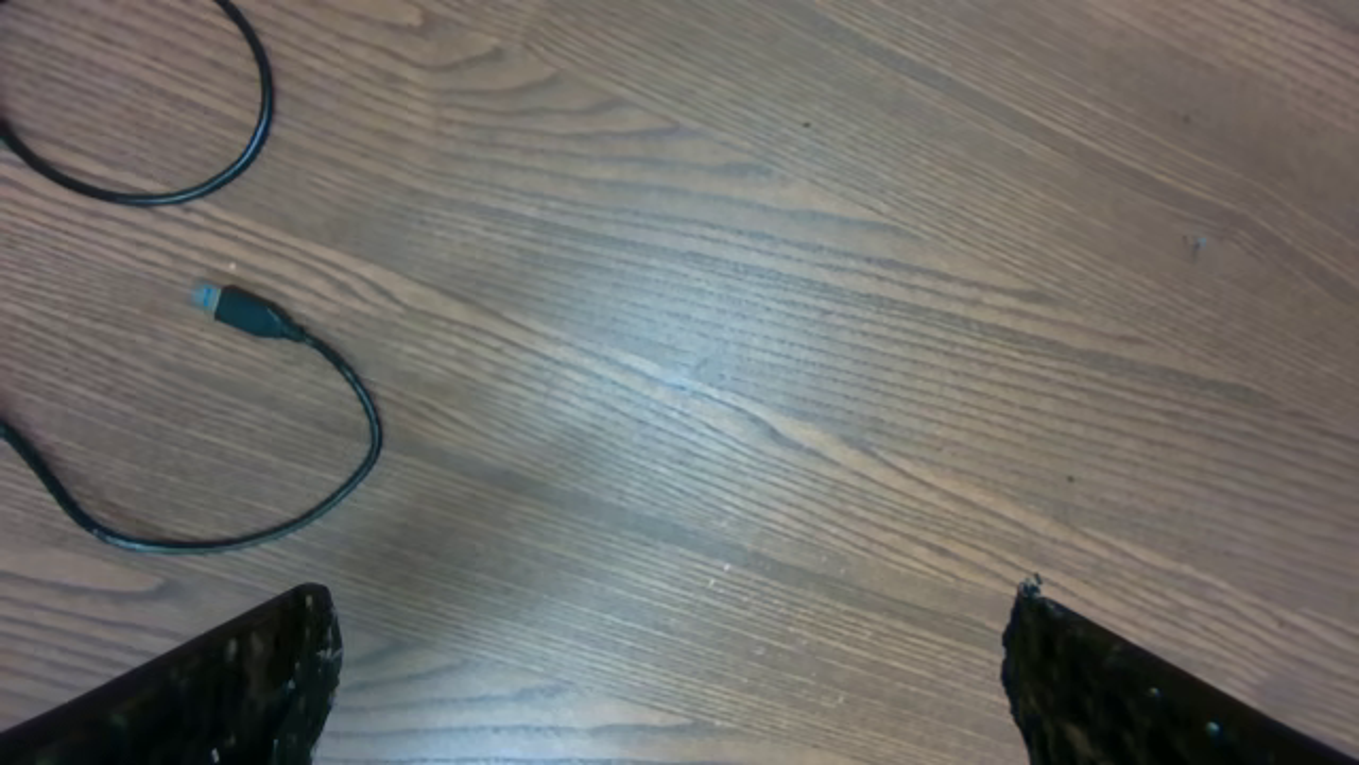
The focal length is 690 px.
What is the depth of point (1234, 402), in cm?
42.8
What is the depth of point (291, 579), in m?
0.311
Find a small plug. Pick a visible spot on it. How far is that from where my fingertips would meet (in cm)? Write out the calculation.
Where the fingertips would meet: pixel (674, 628), depth: about 9.5 cm
Small plug: pixel (238, 307), depth: about 29.8 cm
Forward = object depth - fingertip depth = 29.8 - 9.5 = 20.3 cm
Right of the fingertips: about -19.2 cm
Down from the fingertips: about -6.7 cm
Straight-line distance = sqrt(forward^2 + right^2 + down^2) = sqrt(20.3^2 + (-19.2)^2 + (-6.7)^2) = 28.7 cm
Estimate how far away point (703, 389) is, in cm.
35.4
